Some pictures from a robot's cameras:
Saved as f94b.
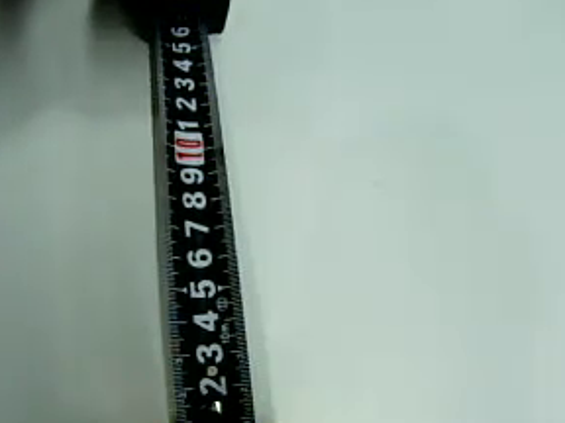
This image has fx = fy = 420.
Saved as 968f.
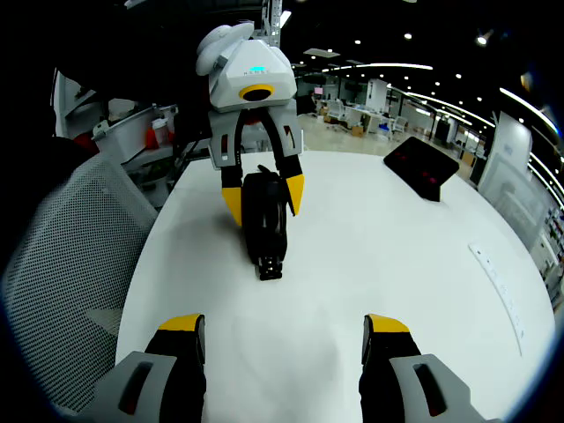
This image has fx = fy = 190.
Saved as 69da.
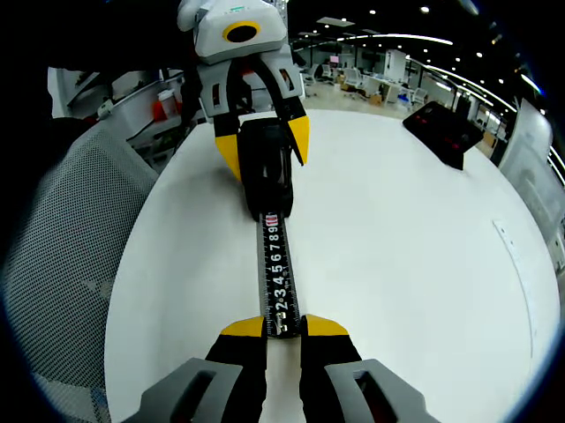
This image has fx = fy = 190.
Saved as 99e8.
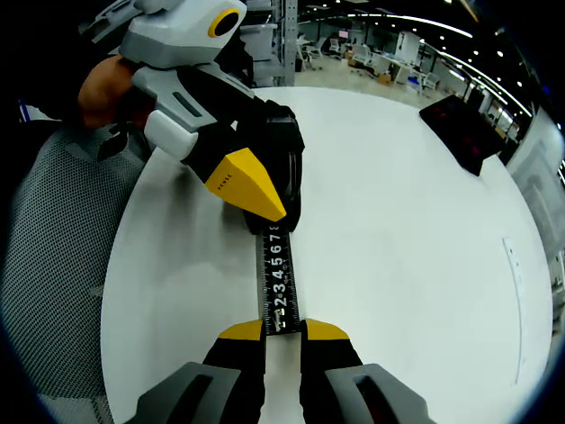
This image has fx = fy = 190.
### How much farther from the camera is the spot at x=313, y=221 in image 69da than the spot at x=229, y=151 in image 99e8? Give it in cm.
7.3

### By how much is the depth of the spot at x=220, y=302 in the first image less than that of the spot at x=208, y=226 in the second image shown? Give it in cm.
15.3

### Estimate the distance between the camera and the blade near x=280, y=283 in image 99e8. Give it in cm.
12.5

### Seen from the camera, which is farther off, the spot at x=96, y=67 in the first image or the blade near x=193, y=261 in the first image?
spot at x=96, y=67 in the first image

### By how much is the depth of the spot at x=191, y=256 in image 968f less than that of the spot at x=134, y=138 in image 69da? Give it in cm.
57.0

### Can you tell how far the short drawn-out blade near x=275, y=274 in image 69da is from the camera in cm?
13.8

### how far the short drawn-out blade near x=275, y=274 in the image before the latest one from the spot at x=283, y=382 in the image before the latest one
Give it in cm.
8.3

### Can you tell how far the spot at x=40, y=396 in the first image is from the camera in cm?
11.7

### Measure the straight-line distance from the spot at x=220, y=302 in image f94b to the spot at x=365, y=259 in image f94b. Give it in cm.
5.6

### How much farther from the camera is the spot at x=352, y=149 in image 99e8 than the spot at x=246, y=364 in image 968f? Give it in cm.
10.9

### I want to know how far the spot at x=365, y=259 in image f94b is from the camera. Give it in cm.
14.6

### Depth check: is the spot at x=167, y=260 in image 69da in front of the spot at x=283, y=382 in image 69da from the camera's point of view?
no

